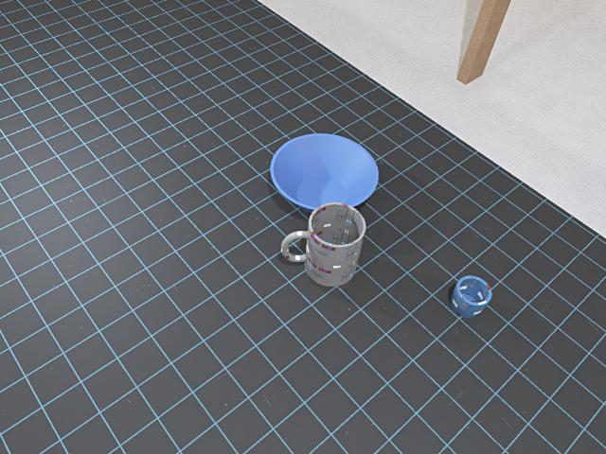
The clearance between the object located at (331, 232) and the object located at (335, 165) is 0.015 m.
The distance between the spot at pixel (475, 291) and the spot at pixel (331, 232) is 0.218 m.
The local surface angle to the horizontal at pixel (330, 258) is 90°.
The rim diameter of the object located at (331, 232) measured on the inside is 0.069 m.
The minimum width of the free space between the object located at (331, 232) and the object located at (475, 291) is 0.137 m.
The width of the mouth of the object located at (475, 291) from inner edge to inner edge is 0.038 m.
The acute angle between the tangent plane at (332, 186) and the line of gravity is 90°.
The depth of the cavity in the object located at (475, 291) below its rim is 0.037 m.
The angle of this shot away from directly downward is 39°.
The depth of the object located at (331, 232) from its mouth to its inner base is 0.092 m.
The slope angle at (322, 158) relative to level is 55°.
